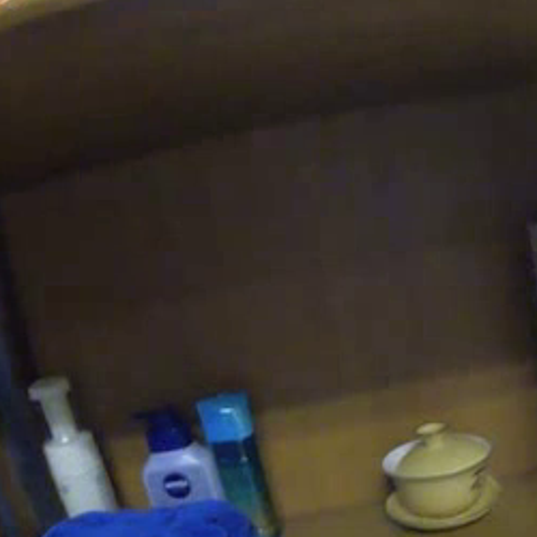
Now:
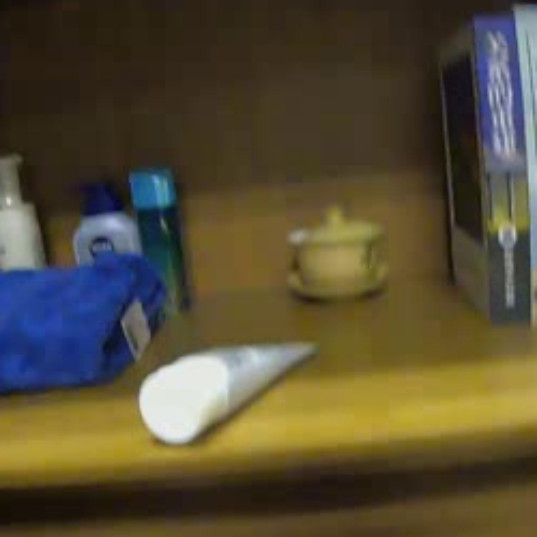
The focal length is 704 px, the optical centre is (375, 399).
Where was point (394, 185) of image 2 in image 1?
[488, 382]
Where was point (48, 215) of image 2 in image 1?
[109, 441]
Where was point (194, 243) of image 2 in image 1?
[275, 464]
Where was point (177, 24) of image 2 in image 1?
[220, 206]
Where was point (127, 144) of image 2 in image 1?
[185, 350]
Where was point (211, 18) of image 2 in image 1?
[258, 196]
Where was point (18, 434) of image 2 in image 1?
out of view
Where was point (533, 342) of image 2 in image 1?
out of view
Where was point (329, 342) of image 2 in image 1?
out of view
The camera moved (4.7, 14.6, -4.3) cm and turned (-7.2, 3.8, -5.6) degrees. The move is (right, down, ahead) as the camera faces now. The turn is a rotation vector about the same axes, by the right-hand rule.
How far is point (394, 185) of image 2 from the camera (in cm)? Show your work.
In image 1: (488, 382)
Lens distortion: too large to triangulate
Estimated depth ≈ 65.7 cm
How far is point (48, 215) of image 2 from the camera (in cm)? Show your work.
In image 1: (109, 441)
Lens distortion: too large to triangulate
Estimated depth ≈ 65.1 cm
